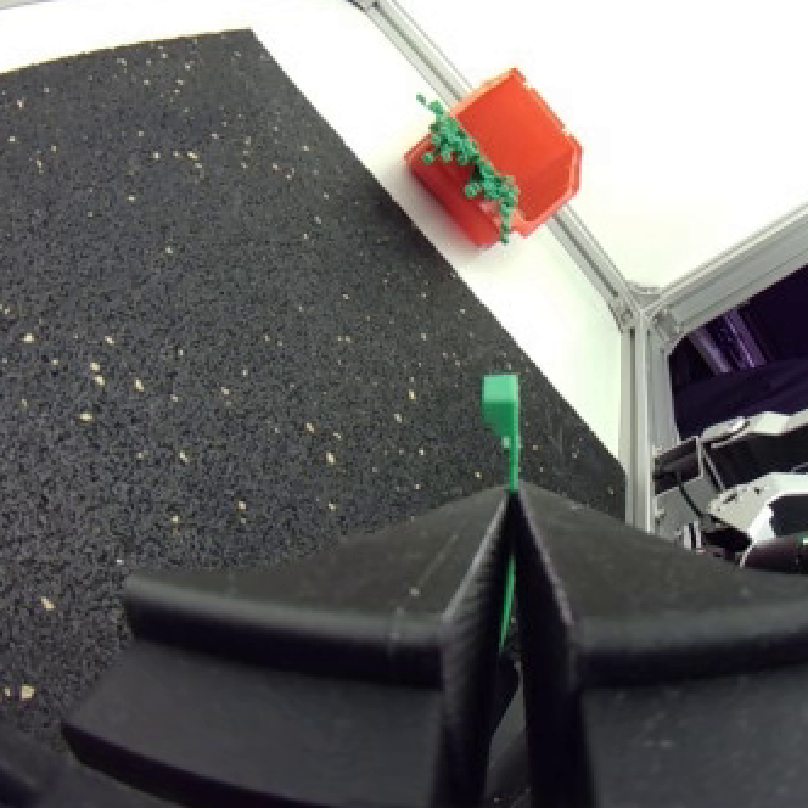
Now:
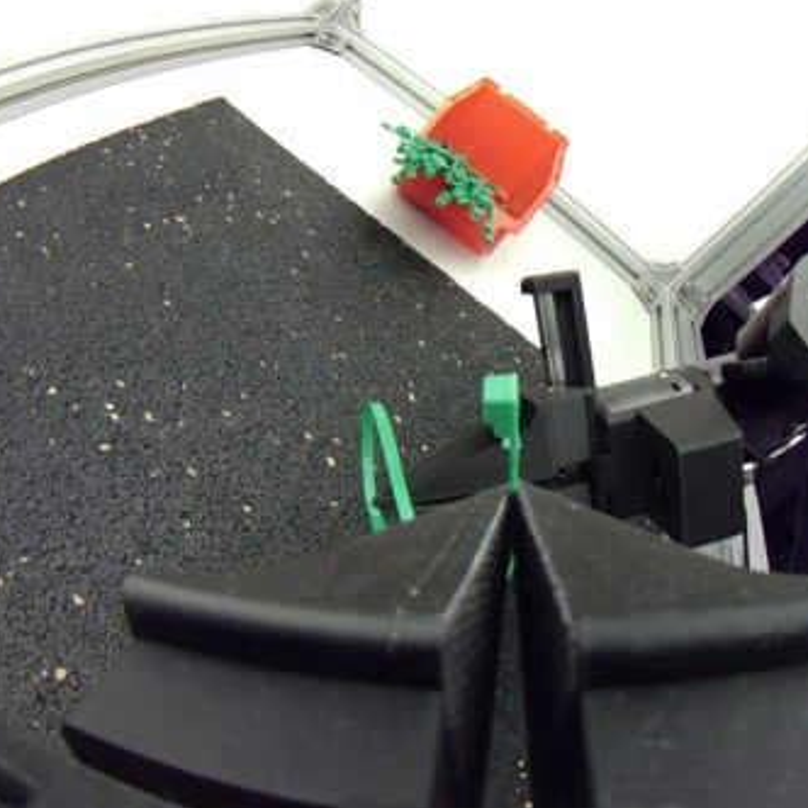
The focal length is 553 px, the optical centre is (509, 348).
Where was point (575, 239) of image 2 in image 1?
[563, 247]
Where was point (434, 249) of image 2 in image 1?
[440, 236]
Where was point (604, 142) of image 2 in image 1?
[612, 156]
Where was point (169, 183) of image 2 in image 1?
[184, 112]
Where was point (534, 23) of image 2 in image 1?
[570, 22]
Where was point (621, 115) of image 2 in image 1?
[635, 133]
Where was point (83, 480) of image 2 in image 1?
[59, 455]
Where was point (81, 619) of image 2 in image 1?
[50, 627]
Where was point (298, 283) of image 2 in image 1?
[308, 251]
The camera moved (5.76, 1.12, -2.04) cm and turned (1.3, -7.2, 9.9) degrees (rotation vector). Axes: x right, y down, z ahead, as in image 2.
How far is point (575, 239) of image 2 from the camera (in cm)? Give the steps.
Match in image 1: (563, 247)
Lens distortion: small
Corrected for the turn = (563, 247) rotated by (-1.3, 7.2, -9.9) degrees = (616, 244)
Shift in x = 616 - 575 = 41 px
Pixels from centre = 616 - 509 = 107 px
Depth = (focal length * move right - pixels from centre * move ahead) / shift = (553 * 5.76 - 107 * (-2.04)) / 41 = (3185.28 - (-218.28)) / 41 = 3403.56 / 41 = 83.0 cm
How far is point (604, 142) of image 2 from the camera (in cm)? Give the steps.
Match in image 1: (612, 156)
Lens distortion: too large to triangulate
Estimated depth ~ 79.7 cm
